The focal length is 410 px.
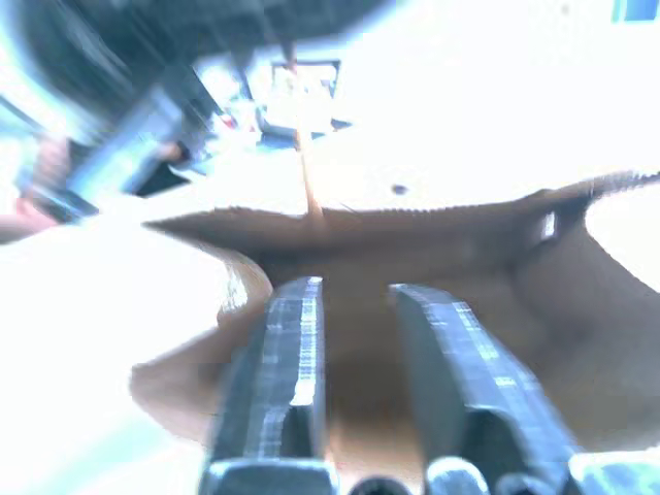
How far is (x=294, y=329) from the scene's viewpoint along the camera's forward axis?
0.224 feet

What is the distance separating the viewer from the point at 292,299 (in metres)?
0.077

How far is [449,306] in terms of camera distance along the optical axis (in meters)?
0.076

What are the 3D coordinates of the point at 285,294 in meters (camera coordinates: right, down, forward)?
(-0.008, 0.009, 0.079)

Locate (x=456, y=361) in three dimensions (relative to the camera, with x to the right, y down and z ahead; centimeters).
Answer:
(2.0, 1.8, 6.3)

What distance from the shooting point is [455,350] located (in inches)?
2.58

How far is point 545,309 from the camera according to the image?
0.183 m

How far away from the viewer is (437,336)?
0.068 meters

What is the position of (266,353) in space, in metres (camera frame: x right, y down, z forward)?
(-0.009, 0.016, 0.063)

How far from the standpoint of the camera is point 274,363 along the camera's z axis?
0.061 metres

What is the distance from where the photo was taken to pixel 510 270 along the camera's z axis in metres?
0.197

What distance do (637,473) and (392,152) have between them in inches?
19.37

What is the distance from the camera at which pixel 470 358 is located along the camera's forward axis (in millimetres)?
64

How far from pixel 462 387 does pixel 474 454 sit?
1.1 cm
